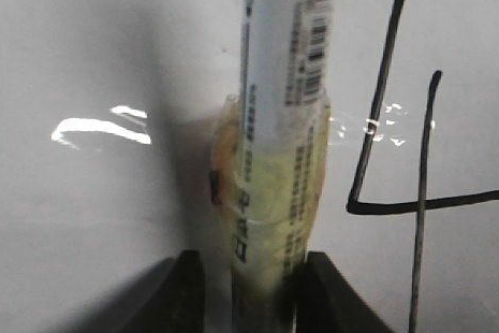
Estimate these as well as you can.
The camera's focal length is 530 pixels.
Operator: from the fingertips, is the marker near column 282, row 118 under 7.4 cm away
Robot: yes
